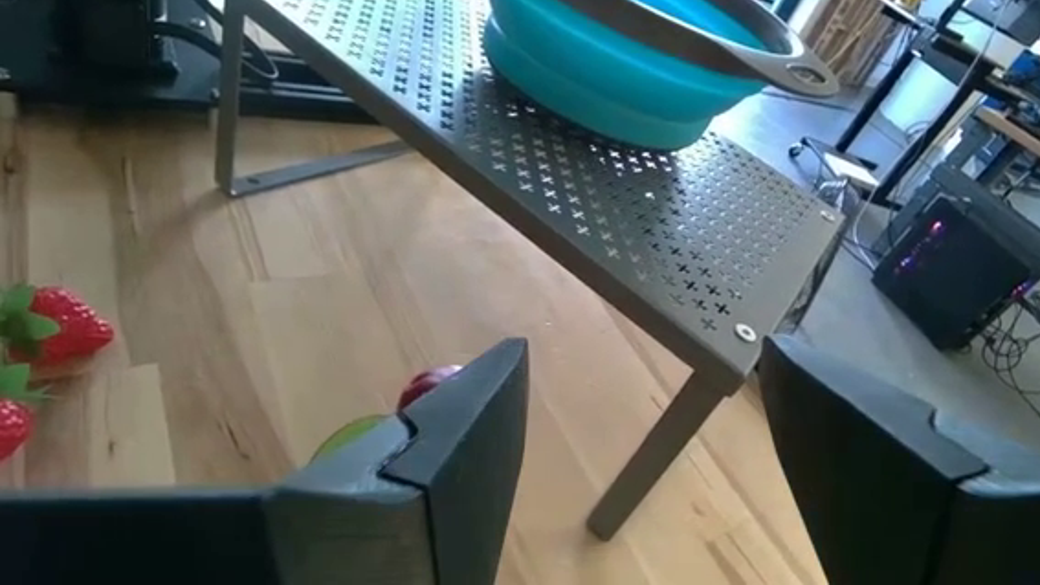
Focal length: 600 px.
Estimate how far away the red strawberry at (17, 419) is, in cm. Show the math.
Real span ≈ 1.7 cm
Endpoints: (17, 402), (17, 448)
Span in the image = 448 - 402 = 46 px
Distance from the camera = focal length · real span / span in the image = 600 · 1.7 / 46 = 22.2 cm
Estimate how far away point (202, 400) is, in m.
0.27
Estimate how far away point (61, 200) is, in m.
0.32
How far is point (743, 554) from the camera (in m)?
0.32
